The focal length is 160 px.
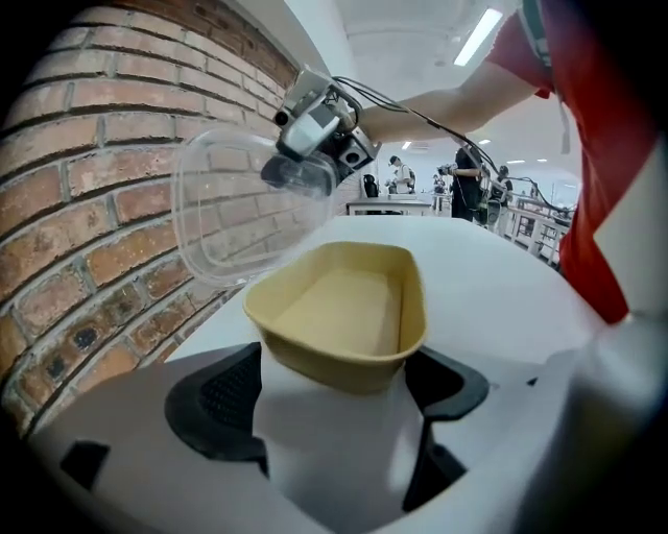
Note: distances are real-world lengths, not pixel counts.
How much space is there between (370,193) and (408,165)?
1.424 m

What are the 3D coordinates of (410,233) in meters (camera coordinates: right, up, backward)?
(0.213, 0.100, -0.407)

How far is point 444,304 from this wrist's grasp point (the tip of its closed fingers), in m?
0.122

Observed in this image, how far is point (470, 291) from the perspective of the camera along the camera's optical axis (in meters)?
0.161

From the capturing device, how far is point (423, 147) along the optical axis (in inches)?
112.99

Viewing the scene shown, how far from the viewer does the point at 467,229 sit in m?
0.422

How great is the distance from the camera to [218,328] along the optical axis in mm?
143

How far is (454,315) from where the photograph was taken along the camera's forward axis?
134 mm

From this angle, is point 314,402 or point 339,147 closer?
point 314,402

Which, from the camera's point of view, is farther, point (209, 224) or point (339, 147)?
point (209, 224)

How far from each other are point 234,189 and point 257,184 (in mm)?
85

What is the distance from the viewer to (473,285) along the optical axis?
17.1 centimetres

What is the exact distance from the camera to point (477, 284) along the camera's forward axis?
0.563 feet

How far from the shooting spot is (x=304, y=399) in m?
0.081

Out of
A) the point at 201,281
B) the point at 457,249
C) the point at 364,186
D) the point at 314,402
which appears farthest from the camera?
the point at 364,186

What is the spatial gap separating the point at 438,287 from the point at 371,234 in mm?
282

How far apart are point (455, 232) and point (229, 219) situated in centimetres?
60.1

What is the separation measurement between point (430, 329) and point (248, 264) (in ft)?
1.263

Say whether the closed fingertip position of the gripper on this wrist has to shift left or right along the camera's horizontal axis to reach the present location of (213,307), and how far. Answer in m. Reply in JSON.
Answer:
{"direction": "left", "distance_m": 0.247}

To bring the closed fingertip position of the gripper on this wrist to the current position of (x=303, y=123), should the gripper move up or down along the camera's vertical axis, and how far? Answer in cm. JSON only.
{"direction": "up", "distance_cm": 15.6}

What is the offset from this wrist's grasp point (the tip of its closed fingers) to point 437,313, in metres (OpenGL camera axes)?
(0.099, 0.008, -0.032)

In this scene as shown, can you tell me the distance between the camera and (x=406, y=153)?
294.9cm

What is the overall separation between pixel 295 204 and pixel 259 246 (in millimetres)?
259

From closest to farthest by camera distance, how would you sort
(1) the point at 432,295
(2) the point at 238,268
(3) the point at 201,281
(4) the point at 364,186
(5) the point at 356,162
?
1. (1) the point at 432,295
2. (5) the point at 356,162
3. (3) the point at 201,281
4. (2) the point at 238,268
5. (4) the point at 364,186

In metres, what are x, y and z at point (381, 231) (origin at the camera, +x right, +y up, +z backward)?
(0.143, 0.115, -0.456)

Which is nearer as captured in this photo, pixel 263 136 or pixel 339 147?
pixel 339 147

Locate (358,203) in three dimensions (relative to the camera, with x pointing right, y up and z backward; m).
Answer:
(0.252, 0.671, -1.539)
